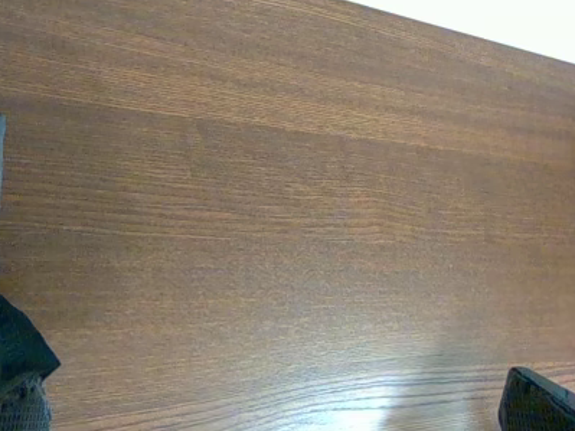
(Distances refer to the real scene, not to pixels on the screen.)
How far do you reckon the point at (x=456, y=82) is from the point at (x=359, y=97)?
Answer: 140 mm
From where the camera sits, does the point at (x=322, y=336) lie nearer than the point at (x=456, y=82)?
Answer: yes
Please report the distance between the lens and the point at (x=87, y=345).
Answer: 347 mm
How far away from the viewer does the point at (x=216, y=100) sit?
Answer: 419 mm
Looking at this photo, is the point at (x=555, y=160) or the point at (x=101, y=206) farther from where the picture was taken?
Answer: the point at (x=555, y=160)
